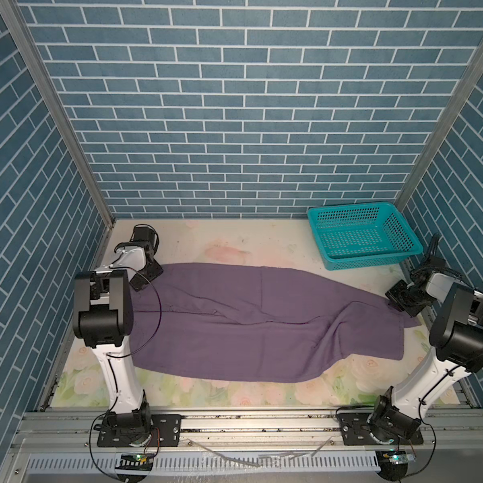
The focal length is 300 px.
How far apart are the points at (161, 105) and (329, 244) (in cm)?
76.9
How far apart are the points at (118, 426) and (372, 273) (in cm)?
91.4
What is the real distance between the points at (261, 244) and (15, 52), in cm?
90.8
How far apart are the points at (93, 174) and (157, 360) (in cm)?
70.8
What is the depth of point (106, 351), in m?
0.567
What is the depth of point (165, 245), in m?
1.139
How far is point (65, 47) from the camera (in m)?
0.786
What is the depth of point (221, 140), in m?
0.993
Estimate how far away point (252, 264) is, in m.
1.098
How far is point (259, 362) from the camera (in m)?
0.858
